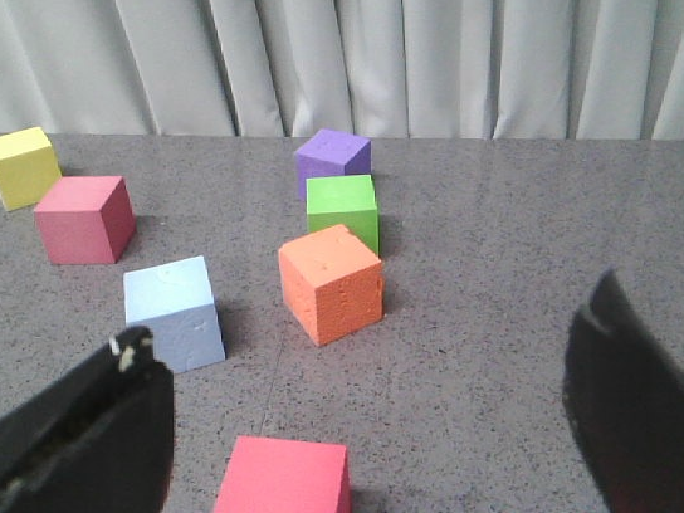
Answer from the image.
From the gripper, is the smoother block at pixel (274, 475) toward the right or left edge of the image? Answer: left
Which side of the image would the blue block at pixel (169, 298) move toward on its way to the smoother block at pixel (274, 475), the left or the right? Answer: right
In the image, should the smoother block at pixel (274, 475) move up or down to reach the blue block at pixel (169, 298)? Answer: up
